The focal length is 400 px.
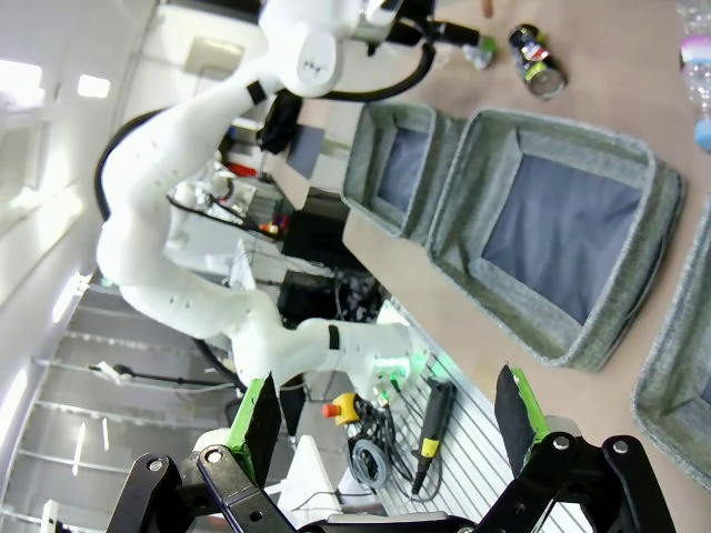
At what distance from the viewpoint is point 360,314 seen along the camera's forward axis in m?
2.859

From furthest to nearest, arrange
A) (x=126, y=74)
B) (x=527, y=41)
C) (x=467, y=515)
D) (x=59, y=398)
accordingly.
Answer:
(x=126, y=74), (x=59, y=398), (x=467, y=515), (x=527, y=41)

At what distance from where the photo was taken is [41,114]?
229.6cm

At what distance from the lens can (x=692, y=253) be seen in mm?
219

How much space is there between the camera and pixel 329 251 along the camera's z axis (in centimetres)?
205.8

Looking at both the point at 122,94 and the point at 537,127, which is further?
the point at 122,94

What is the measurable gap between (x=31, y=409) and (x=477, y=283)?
3627 millimetres

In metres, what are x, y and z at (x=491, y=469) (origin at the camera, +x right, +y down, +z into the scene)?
(0.240, 0.341, 0.637)

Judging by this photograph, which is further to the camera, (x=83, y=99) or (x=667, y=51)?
(x=83, y=99)

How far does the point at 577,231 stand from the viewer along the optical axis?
411mm

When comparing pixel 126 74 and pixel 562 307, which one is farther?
pixel 126 74

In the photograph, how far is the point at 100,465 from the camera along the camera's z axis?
249.8 centimetres

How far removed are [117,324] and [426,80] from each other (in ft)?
13.815

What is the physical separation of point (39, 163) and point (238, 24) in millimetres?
3555

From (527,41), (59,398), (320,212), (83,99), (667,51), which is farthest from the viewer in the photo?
(83,99)

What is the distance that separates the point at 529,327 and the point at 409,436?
511 millimetres

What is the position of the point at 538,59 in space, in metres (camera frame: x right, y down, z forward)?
(0.234, -0.277, 0.434)

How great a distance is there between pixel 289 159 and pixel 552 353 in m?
1.981

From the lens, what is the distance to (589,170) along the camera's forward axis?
0.400m

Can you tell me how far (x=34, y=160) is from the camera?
94.00 inches

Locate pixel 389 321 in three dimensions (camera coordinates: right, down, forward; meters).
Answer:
(0.085, 0.114, 1.010)

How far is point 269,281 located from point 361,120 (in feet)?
7.829

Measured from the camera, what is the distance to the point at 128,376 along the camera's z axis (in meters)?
1.780
